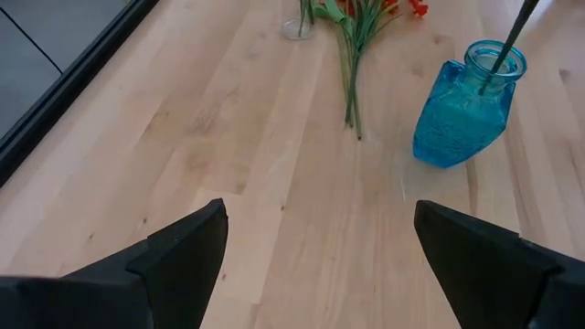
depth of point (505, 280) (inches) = 2.7
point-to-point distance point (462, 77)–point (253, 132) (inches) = 8.9
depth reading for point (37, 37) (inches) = 75.2
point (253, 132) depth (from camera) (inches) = 14.2
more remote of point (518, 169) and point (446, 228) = point (518, 169)
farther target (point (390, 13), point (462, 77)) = point (390, 13)
